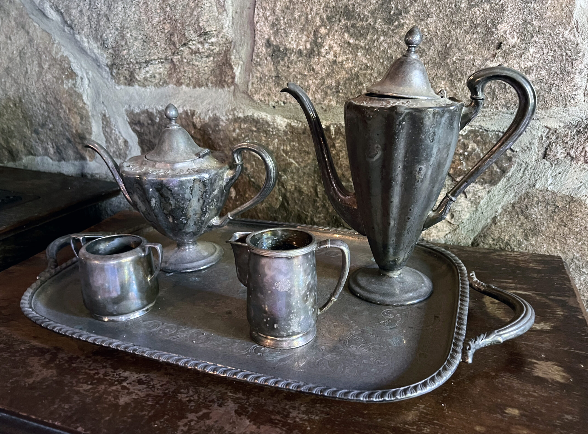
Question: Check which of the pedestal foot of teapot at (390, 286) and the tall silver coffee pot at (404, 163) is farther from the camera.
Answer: the pedestal foot of teapot

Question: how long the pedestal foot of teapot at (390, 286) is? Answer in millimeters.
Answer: ~89 mm

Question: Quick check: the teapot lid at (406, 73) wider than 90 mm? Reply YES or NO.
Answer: NO

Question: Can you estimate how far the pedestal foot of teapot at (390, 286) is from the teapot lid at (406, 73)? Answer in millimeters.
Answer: ~219 mm

